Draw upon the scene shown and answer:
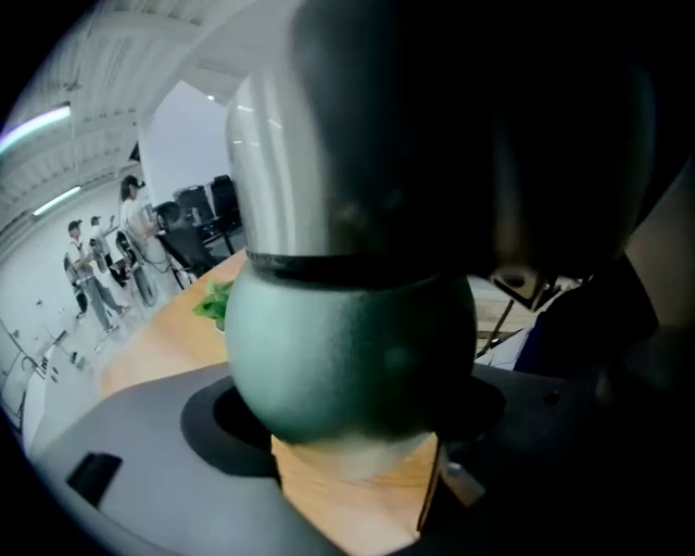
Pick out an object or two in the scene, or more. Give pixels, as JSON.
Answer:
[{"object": "green travel cup", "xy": [348, 346]}]

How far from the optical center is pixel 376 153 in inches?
1.30
